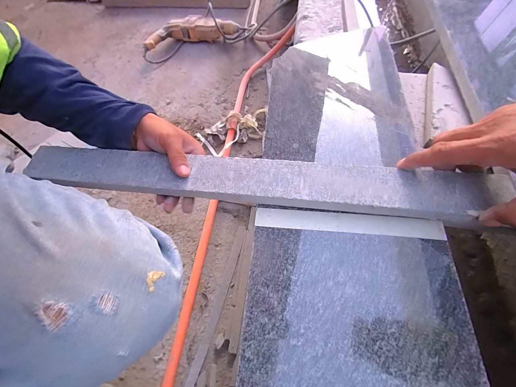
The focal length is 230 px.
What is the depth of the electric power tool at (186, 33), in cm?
100.3
